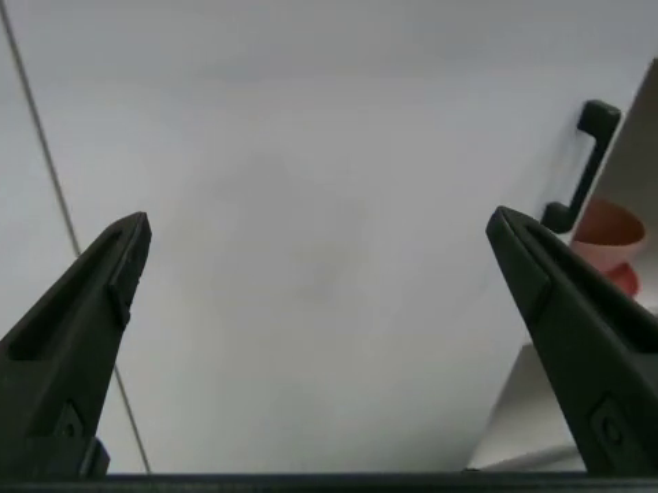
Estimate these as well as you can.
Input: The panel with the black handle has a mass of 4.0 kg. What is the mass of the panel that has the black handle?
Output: The panel with the black handle has a mass of 4.0 kg.
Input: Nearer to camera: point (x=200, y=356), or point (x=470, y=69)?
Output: point (x=470, y=69)
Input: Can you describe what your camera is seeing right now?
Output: Between two dark gripper fingers is a large, plain whitish surface, with a thin dark line on the left and, on the right, a black handle beside a pinkish-orange rounded object.
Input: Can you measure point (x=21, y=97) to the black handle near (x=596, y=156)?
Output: about 36.1 centimeters
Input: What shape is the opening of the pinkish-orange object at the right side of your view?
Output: Rounded, like an oval
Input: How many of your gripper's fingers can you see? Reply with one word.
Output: Two
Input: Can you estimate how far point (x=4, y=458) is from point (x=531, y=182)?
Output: about 35.6 centimeters
